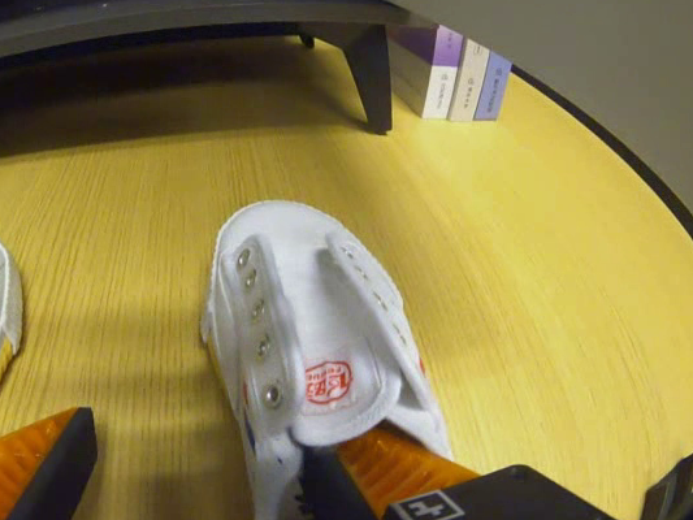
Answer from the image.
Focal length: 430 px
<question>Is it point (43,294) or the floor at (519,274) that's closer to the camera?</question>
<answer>Point (43,294) sits closer.</answer>
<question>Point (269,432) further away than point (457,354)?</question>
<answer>No</answer>
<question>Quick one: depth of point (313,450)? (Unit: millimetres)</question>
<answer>120 mm.</answer>
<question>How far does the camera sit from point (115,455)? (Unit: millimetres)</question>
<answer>I'd estimate 147 mm.</answer>
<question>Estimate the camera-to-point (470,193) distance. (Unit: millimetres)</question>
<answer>I'd say 323 mm.</answer>
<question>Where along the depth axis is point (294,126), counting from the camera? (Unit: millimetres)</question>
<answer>Its depth is about 347 mm.</answer>
